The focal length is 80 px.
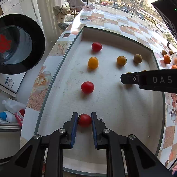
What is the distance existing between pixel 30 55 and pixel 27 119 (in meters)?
0.498

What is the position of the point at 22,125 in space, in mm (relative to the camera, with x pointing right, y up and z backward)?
(-126, -69, -114)

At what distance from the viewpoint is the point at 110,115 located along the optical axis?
0.428ft

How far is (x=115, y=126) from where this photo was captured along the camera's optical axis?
4.87 inches

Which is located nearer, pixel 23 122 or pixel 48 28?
pixel 23 122

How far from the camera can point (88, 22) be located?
258mm

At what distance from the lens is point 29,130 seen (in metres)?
0.112

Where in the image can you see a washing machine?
(13,43)

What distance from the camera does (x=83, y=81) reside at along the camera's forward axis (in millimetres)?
151

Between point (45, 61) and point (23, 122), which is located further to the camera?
point (45, 61)

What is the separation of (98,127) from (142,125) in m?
0.107

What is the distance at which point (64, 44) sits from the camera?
0.194 meters

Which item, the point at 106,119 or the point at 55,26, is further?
the point at 55,26

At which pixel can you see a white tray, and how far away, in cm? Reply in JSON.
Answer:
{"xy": [111, 33], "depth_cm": 18.1}

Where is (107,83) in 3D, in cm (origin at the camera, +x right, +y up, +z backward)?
(3.5, 0.9, -15.2)

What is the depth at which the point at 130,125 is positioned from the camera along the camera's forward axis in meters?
0.126

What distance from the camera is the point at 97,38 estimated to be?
0.201 m

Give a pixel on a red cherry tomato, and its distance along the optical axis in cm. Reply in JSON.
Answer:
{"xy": [85, 120], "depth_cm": 10.9}

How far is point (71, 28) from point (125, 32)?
0.204m

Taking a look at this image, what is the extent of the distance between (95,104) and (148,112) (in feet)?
0.382
